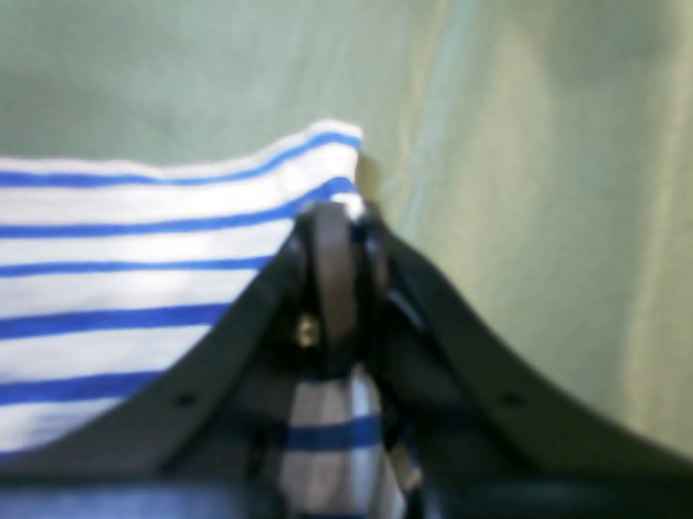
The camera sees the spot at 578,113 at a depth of 13.7 cm.
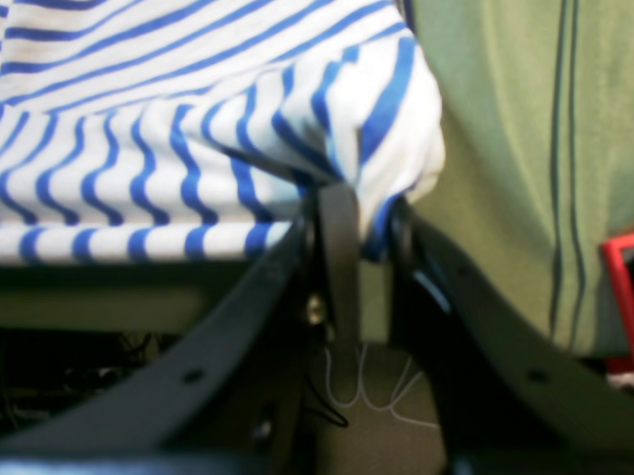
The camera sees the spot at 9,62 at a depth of 20.6 cm.
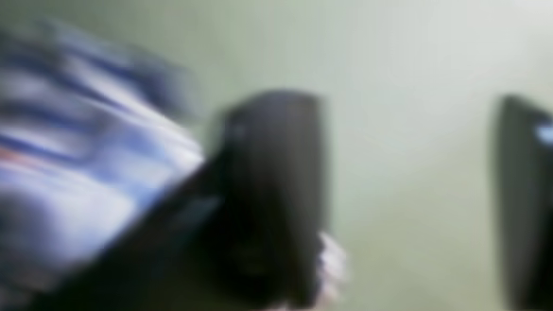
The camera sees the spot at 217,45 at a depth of 34.8 cm.
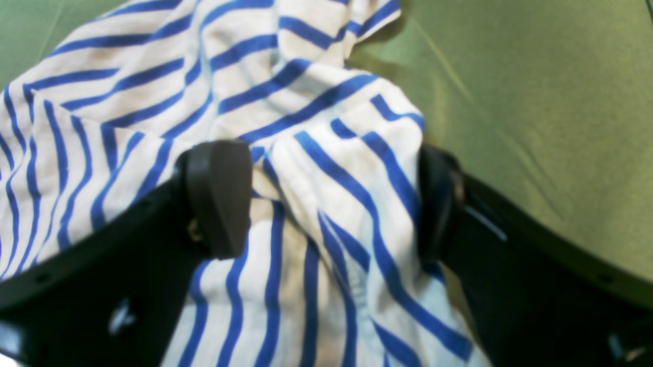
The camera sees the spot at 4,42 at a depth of 22.2 cm.
